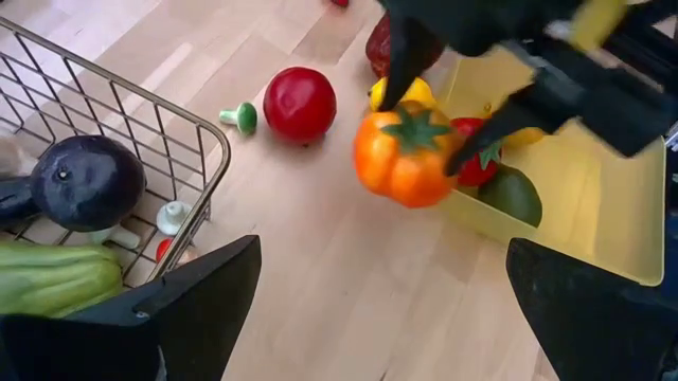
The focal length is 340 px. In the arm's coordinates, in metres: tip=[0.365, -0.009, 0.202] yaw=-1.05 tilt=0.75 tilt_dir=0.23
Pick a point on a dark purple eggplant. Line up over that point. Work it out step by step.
Dark purple eggplant: pixel (19, 210)
Going straight down, the gripper lands at: (292, 297)
Offset right in the image ≈ -0.207 m
Offset up in the image ≈ 0.057 m
Image right, in the arm's axes = (cos(yaw), sin(yaw)) = (cos(-1.05), sin(-1.05)) = (0.498, -0.867)
Image up, in the arm's axes = (-sin(yaw), cos(yaw)) = (0.867, 0.498)
Move = offset right · image right + offset up · image up = -0.207 · (0.498, -0.867) + 0.057 · (0.867, 0.498) = (-0.054, 0.208) m
Target = tip + move = (0.365, -0.009) + (-0.054, 0.208) = (0.311, 0.199) m
Length of the move = √((-0.054)² + 0.208²) = 0.215 m
Lined up already (within 0.02 m)? 0.215 ≥ 0.02, so no
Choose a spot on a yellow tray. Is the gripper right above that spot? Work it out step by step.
Yellow tray: pixel (599, 186)
Going straight down, the gripper lands at: (292, 297)
Offset right in the image ≈ 0.372 m
Offset up in the image ≈ 0.137 m
Image right, in the arm's axes = (cos(yaw), sin(yaw)) = (cos(-1.05), sin(-1.05)) = (0.498, -0.867)
Image up, in the arm's axes = (-sin(yaw), cos(yaw)) = (0.867, 0.498)
Move = offset right · image right + offset up · image up = 0.372 · (0.498, -0.867) + 0.137 · (0.867, 0.498) = (0.304, -0.254) m
Target = tip + move = (0.365, -0.009) + (0.304, -0.254) = (0.669, -0.263) m
Length of the move = √(0.304² + (-0.254)²) = 0.396 m
Lined up (within 0.02 m)? 0.396 ≥ 0.02, so no
